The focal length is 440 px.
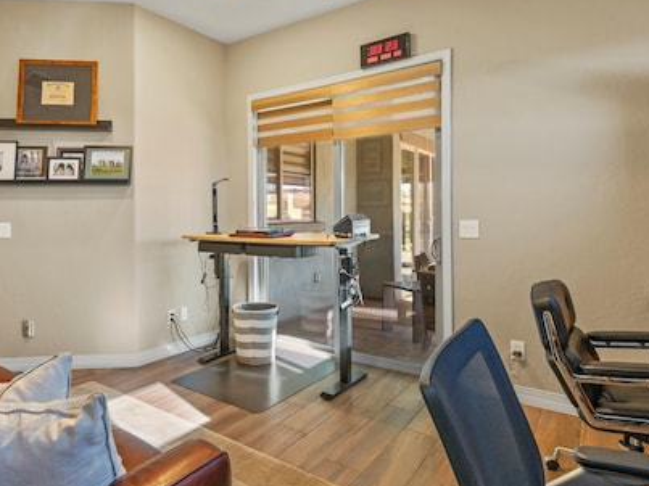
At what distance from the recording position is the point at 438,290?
129 inches

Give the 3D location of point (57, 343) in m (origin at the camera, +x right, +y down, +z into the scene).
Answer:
(-2.11, 0.79, 3.24)

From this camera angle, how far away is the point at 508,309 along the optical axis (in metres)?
3.03

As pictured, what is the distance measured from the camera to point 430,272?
3509mm

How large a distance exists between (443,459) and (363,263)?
6.22 ft

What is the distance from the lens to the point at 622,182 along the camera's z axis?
2680 millimetres

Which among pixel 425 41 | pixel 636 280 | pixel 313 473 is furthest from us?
pixel 425 41

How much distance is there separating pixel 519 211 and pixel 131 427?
2.70 meters

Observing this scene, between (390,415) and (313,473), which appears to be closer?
(313,473)

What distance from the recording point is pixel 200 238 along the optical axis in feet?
10.7

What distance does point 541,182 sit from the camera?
2.88m

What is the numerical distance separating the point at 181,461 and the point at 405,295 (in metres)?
3.11

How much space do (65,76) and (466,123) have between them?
3017 millimetres

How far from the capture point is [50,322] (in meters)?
3.22

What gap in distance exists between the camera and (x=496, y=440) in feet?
3.09

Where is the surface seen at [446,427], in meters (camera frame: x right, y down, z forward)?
(0.19, 0.30, 0.75)

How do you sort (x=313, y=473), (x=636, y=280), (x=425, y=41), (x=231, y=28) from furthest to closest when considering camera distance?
1. (x=231, y=28)
2. (x=425, y=41)
3. (x=636, y=280)
4. (x=313, y=473)

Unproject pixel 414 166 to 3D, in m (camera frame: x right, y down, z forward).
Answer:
(0.68, -0.61, 3.53)

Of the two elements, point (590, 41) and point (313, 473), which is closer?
point (313, 473)

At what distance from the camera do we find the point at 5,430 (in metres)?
0.88

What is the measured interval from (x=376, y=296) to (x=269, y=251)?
4.57ft

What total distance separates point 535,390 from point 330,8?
10.3ft

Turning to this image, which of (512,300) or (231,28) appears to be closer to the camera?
(512,300)
